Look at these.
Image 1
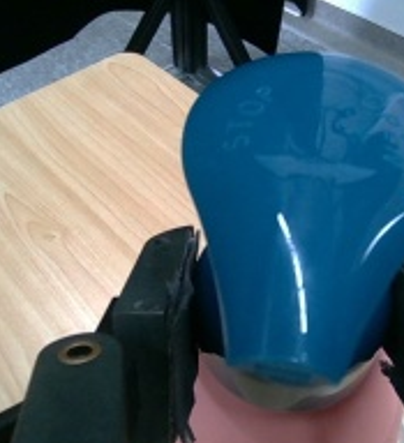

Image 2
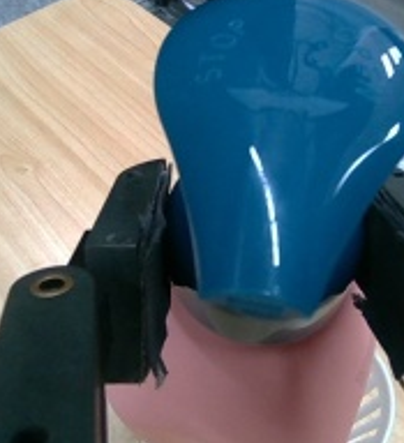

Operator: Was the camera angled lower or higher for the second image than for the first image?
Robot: Lower.
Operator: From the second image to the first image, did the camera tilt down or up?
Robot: Up.
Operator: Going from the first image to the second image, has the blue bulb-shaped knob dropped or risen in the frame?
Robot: Risen.
